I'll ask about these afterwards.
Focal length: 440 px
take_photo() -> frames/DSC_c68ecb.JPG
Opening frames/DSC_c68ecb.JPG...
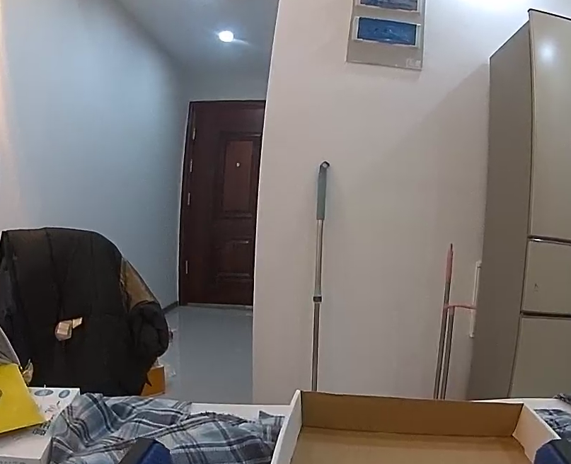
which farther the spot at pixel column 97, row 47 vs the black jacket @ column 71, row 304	the spot at pixel column 97, row 47
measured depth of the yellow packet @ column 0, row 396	0.37 m
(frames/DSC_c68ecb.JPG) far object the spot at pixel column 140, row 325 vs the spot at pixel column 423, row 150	the spot at pixel column 423, row 150
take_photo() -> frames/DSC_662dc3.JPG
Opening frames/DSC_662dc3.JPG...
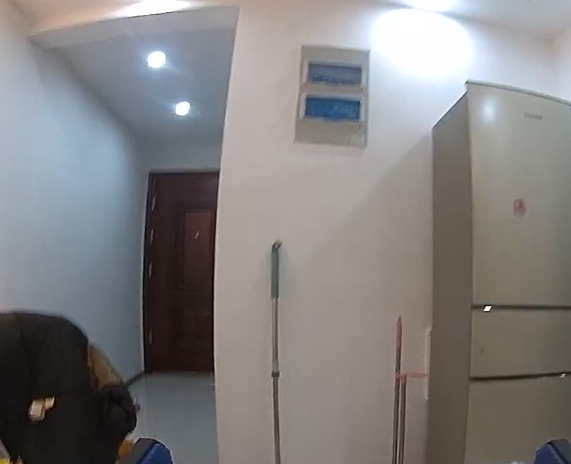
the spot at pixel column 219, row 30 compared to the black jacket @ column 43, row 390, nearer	the black jacket @ column 43, row 390
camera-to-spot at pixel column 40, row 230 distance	2.48 m
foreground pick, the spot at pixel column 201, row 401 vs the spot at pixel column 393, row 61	the spot at pixel column 393, row 61
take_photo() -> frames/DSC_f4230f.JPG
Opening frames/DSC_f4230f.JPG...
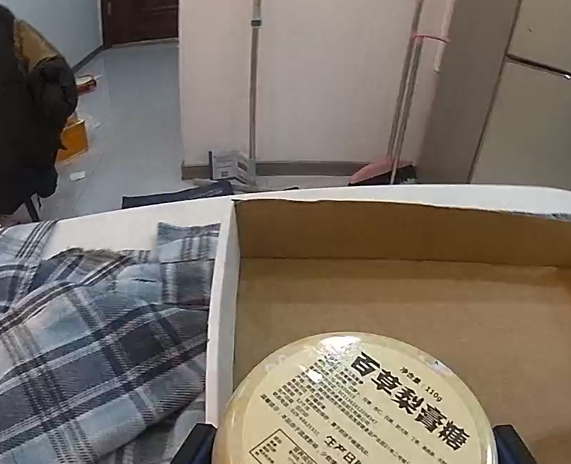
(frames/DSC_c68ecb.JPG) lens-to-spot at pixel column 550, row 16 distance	1.20 m
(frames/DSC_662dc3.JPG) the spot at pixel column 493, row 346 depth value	1.32 m
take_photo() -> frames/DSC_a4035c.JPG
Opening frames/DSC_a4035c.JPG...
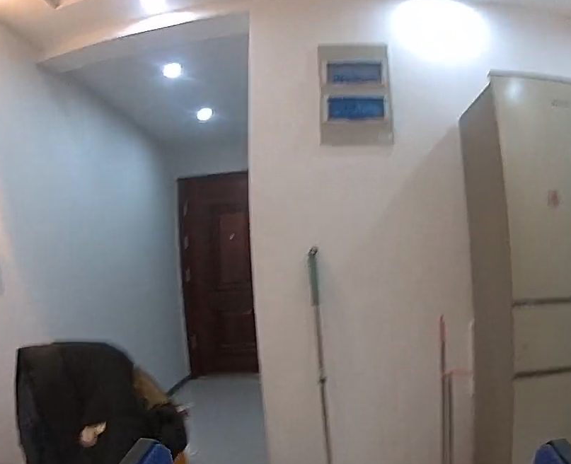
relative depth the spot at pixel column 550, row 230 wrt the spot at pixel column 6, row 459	-0.27 m
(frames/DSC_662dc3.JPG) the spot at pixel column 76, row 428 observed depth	1.27 m
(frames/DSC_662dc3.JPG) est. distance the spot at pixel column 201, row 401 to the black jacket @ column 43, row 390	2.29 m
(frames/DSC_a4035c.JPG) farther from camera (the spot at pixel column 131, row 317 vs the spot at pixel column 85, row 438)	the spot at pixel column 131, row 317
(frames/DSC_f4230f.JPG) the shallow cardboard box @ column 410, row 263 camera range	0.24 m
